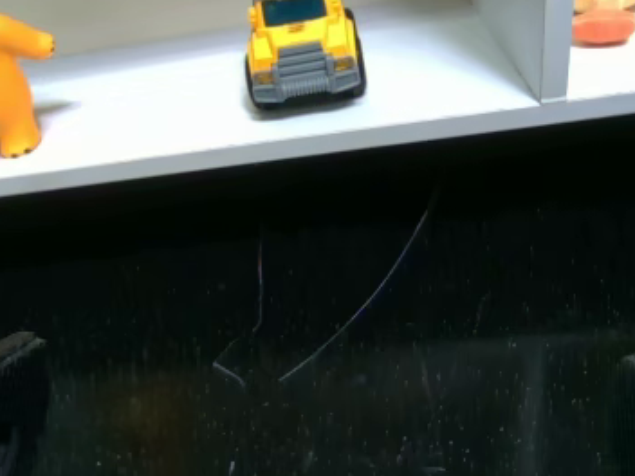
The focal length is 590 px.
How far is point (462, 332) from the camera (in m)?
0.292
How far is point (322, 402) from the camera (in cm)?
27.2
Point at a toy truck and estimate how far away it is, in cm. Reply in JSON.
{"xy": [305, 56], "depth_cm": 29.1}
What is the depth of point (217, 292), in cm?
34.9
